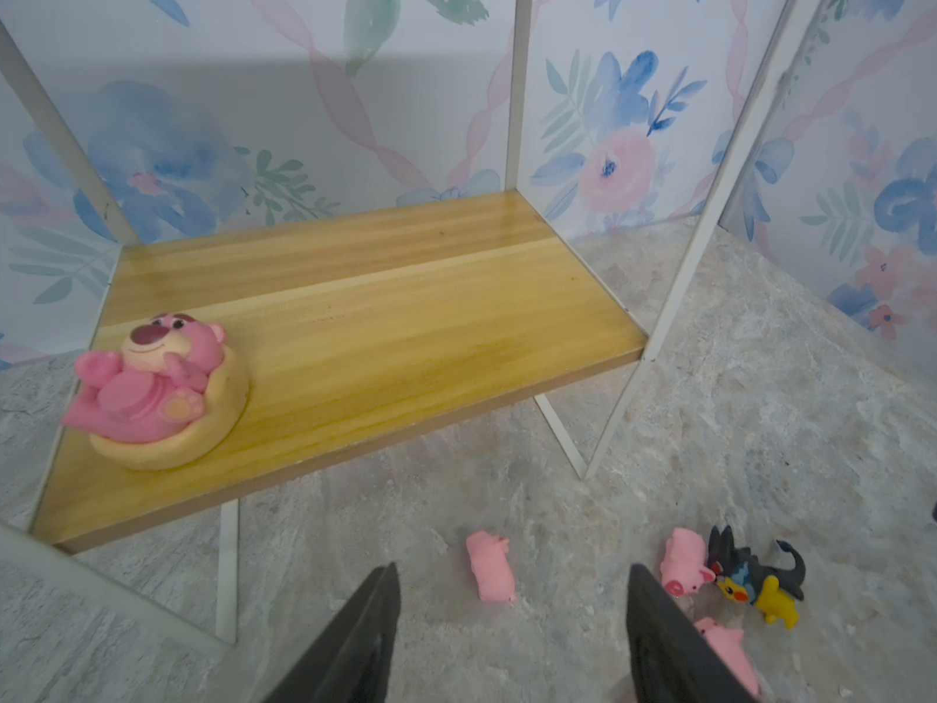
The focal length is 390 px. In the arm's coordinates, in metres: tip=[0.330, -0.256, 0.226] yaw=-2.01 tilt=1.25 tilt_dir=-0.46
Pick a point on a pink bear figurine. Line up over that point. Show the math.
Pink bear figurine: at (485, 545)
Spot straight below the gripper: (491, 701)
Gap right in the picture ~ -0.007 m
Gap up in the picture ~ 0.078 m
Picture right, in the arm's axes = (cos(yaw), sin(yaw)) = (cos(-2.01), sin(-2.01)) = (-0.425, -0.905)
Picture up, in the arm's axes = (-sin(yaw), cos(yaw)) = (0.905, -0.425)
Move = gap right * picture right + gap up * picture up = -0.007 * (-0.425, -0.905) + 0.078 * (0.905, -0.425) = (0.074, -0.027) m
Goal = tip + move = (0.330, -0.256) + (0.074, -0.027) = (0.404, -0.283) m
Distance to move = sqrt(0.074**2 + (-0.027)**2) = 0.079 m
Lined up to begin with (within 0.02 m)? 0.079 >= 0.02, so no
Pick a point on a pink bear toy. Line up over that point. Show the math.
Pink bear toy: at (731, 635)
Spot straight below the gripper: (491, 701)
Gap right in the picture ~ 0.158 m
Gap up in the picture ~ 0.030 m
Picture right, in the arm's axes = (cos(yaw), sin(yaw)) = (cos(-2.01), sin(-2.01)) = (-0.425, -0.905)
Picture up, in the arm's axes = (-sin(yaw), cos(yaw)) = (0.905, -0.425)
Move = gap right * picture right + gap up * picture up = 0.158 * (-0.425, -0.905) + 0.030 * (0.905, -0.425) = (-0.040, -0.156) m
Goal = tip + move = (0.330, -0.256) + (-0.040, -0.156) = (0.290, -0.412) m
Distance to move = sqrt((-0.040)**2 + (-0.156)**2) = 0.161 m
Lined up to begin with (within 0.02 m)? 0.161 >= 0.02, so no
